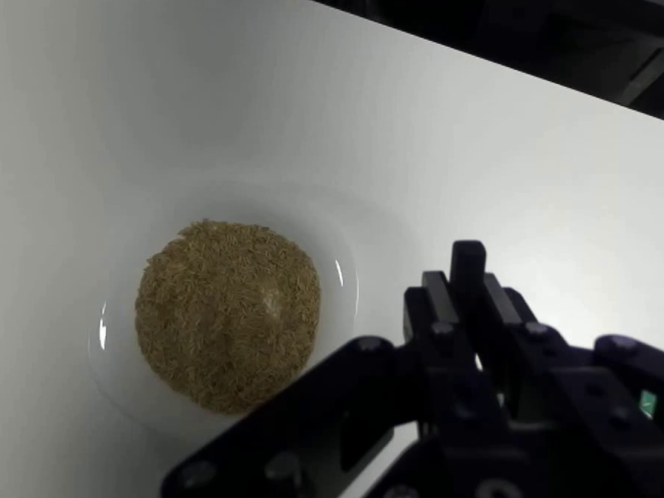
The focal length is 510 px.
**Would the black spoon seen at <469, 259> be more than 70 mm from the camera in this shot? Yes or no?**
Yes

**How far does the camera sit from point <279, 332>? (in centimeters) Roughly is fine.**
44

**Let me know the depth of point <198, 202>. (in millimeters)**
451

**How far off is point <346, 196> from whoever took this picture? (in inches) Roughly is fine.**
18

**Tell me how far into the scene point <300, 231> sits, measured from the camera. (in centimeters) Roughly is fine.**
45

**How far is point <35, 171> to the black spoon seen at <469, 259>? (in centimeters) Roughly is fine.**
47

